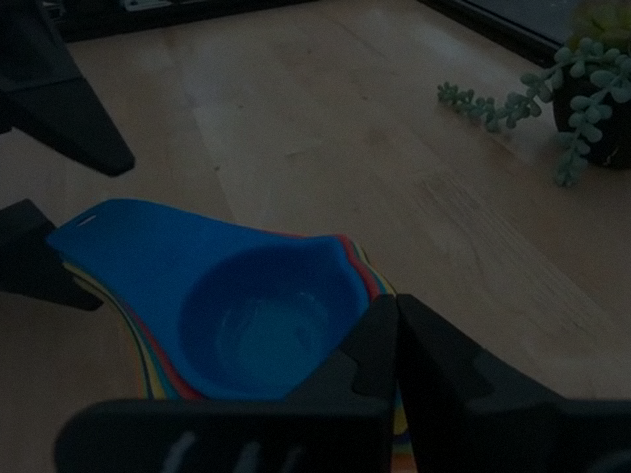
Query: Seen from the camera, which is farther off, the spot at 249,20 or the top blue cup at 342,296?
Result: the spot at 249,20
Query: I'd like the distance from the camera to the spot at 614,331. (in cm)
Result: 17.8 centimetres
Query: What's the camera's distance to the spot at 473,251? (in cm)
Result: 21.4 centimetres
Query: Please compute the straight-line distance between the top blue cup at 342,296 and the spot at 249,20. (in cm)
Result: 38.6 centimetres
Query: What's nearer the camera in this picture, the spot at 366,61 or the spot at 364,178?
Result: the spot at 364,178
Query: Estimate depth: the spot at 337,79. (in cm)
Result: 33.9 centimetres
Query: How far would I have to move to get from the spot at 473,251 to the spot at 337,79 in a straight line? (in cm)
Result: 19.4 centimetres
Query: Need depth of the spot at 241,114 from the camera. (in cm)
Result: 30.9 centimetres
